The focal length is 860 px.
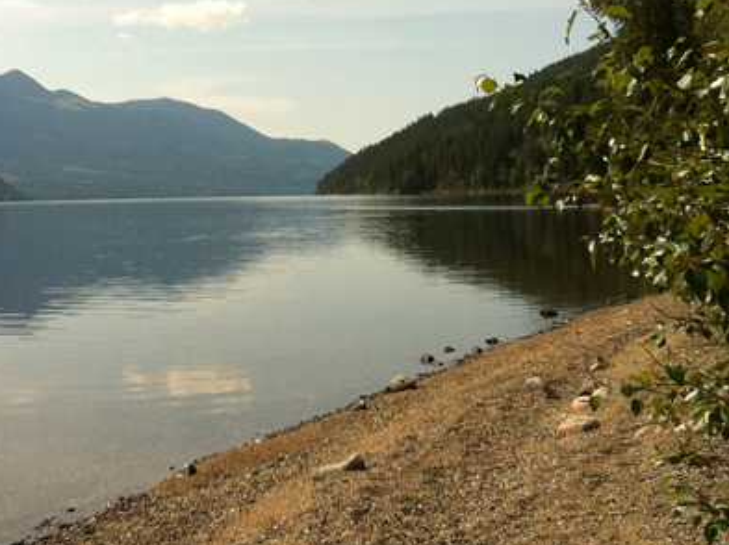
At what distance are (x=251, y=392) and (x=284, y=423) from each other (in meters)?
4.63

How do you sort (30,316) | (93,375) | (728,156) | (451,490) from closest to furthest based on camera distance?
(728,156) → (451,490) → (93,375) → (30,316)

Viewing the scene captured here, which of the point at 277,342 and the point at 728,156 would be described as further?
the point at 277,342

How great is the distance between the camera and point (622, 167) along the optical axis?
23.3 feet

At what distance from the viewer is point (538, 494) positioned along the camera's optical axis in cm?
1575

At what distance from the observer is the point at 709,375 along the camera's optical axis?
26.7ft

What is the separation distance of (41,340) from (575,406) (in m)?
29.2

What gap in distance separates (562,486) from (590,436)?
2.72 m

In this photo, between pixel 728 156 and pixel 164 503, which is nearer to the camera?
pixel 728 156

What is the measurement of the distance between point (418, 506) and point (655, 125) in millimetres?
10092

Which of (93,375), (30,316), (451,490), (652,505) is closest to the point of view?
(652,505)

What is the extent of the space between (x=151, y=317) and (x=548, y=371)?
91.0ft

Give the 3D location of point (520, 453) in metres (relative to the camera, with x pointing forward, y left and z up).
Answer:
(18.69, -3.02, -3.57)

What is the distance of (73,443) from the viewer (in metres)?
24.5

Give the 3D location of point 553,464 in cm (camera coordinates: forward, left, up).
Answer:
(1720, -336, -347)

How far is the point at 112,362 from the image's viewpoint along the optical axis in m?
36.1

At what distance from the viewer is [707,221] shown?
6853 mm

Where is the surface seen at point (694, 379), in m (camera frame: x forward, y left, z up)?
(7.64, -2.60, -0.82)

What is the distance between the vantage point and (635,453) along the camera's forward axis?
16483 millimetres

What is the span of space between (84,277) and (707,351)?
59.0 metres

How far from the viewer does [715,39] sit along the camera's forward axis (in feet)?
21.5

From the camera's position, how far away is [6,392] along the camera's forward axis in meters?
30.6

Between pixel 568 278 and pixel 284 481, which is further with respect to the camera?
pixel 568 278
